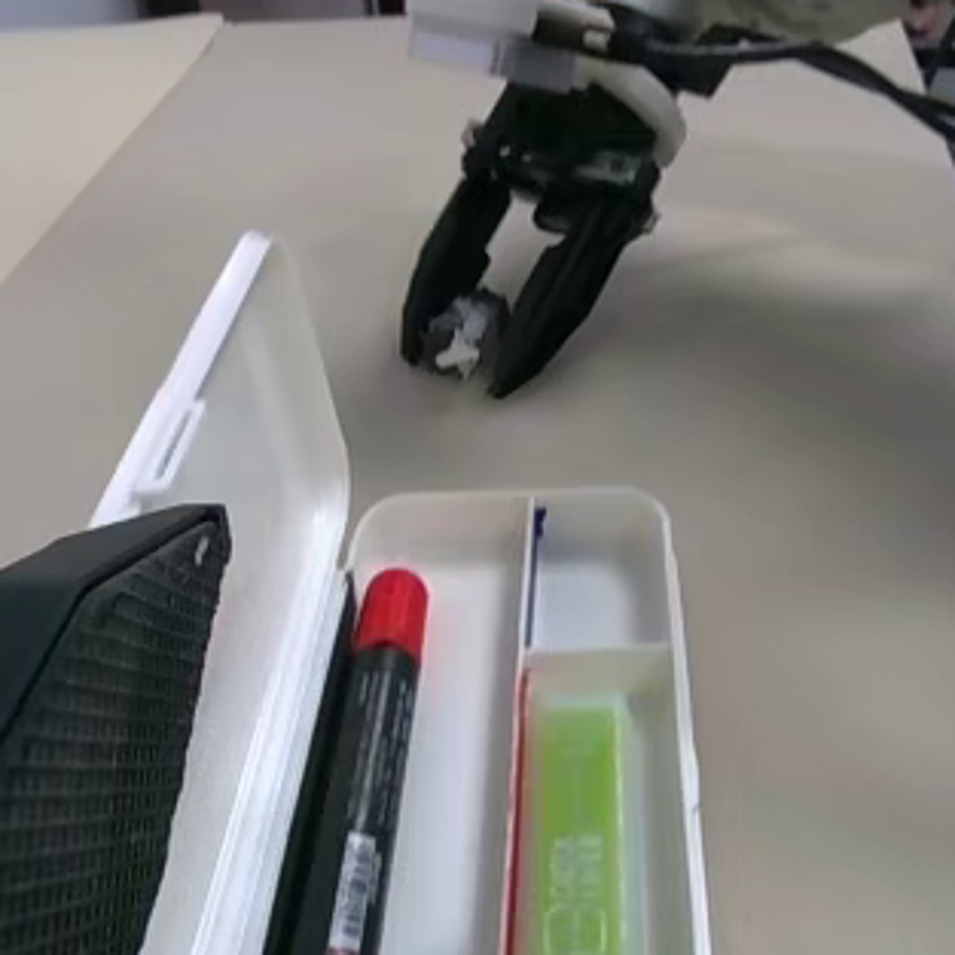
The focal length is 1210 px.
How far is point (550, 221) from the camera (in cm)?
41.3
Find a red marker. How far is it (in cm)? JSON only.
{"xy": [334, 944], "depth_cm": 23.7}
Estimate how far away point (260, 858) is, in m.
0.249
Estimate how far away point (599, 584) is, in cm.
33.1
